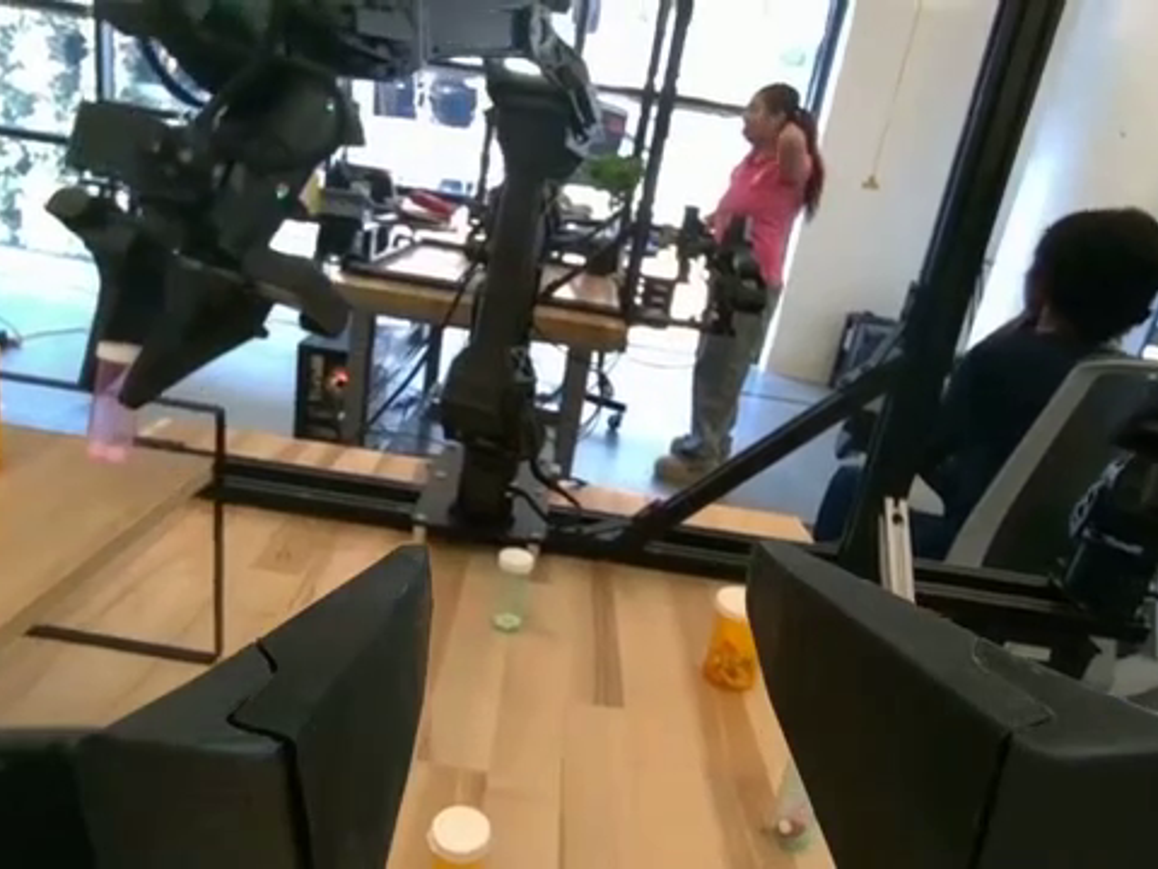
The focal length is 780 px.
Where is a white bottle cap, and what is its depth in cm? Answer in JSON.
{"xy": [464, 829], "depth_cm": 35.0}
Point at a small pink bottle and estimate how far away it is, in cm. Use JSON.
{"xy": [114, 426], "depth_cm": 42.0}
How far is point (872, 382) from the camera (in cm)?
69.8
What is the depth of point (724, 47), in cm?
418.6
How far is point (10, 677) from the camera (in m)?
0.48
